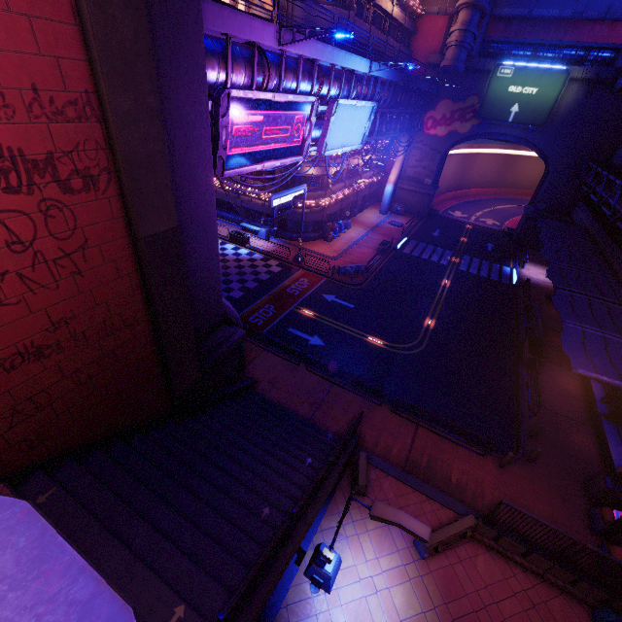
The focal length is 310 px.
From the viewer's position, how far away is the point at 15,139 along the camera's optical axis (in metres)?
5.45

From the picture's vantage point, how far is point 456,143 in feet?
140

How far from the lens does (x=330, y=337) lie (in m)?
22.0

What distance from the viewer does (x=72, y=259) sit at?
6969 mm

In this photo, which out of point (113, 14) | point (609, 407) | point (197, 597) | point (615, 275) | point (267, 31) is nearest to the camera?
point (113, 14)

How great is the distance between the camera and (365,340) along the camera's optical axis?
72.5 ft

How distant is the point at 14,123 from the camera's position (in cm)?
537

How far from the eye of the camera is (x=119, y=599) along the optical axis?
83.4 inches

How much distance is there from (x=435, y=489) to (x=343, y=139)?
834 inches

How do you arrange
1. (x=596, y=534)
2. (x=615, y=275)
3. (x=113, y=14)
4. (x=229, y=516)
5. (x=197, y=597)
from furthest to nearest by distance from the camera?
(x=615, y=275) → (x=596, y=534) → (x=229, y=516) → (x=197, y=597) → (x=113, y=14)

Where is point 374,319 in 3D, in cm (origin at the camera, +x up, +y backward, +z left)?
(-65, -2434, -498)

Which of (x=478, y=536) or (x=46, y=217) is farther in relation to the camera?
(x=478, y=536)

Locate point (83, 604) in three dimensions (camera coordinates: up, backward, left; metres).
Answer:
(-1.96, -2.08, 1.52)

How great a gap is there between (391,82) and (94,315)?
102 ft

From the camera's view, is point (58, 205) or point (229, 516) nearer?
point (58, 205)

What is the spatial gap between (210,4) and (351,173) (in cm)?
3042

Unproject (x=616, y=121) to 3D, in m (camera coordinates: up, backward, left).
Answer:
(20.04, -32.97, -32.40)

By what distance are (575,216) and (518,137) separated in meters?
12.5

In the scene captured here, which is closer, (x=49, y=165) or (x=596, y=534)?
(x=49, y=165)

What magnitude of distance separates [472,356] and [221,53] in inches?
868

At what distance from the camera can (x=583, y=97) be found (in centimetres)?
3331

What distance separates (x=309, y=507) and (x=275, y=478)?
1.64m

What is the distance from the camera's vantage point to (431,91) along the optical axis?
1447 inches
